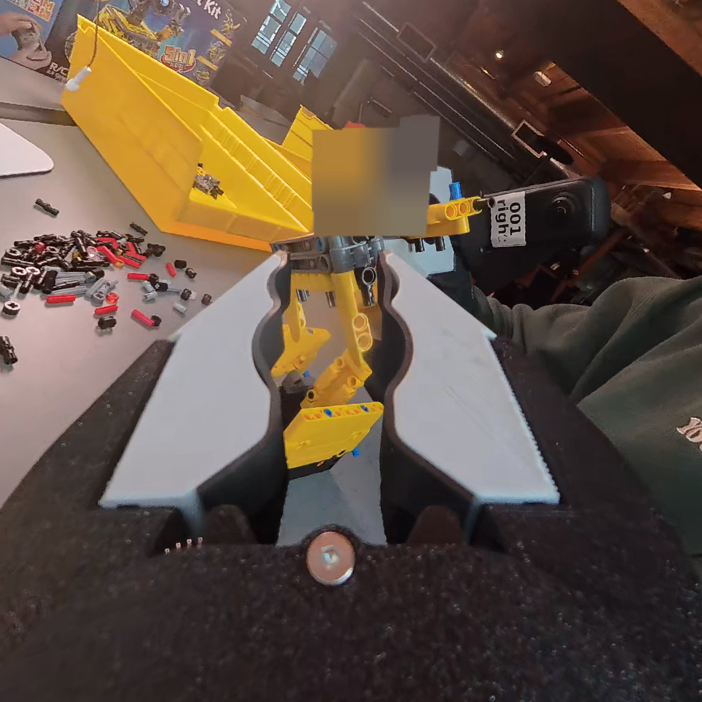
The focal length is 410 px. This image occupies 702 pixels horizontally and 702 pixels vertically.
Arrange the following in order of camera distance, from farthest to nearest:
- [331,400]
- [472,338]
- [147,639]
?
1. [331,400]
2. [472,338]
3. [147,639]

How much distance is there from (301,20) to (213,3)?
4.679 metres

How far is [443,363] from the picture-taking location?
0.090 meters

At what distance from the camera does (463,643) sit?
5.0cm

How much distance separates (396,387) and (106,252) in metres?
0.306

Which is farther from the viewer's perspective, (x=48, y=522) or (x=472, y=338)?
(x=472, y=338)

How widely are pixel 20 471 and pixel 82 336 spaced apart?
0.093 meters

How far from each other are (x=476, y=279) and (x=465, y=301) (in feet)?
3.695

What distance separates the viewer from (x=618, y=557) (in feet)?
0.201

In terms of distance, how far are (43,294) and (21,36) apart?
462mm

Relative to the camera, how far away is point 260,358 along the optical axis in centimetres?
9.1

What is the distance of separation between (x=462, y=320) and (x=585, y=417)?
3.4 centimetres

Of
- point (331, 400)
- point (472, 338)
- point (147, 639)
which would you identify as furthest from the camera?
point (331, 400)

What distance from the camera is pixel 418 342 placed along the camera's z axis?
0.095 meters

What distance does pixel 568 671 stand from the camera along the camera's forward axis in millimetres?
49

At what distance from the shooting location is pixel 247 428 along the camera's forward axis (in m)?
0.076

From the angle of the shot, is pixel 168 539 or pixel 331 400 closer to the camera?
pixel 168 539

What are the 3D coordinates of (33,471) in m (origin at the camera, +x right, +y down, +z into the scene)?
(-0.052, 0.019, 0.070)

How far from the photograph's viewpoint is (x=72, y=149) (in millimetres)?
401

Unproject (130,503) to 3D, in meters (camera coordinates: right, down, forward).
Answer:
(-0.033, 0.022, 0.065)

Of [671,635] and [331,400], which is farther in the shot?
[331,400]

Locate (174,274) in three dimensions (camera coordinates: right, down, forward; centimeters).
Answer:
(-15.4, -6.9, 34.9)

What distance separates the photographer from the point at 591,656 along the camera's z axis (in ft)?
0.162
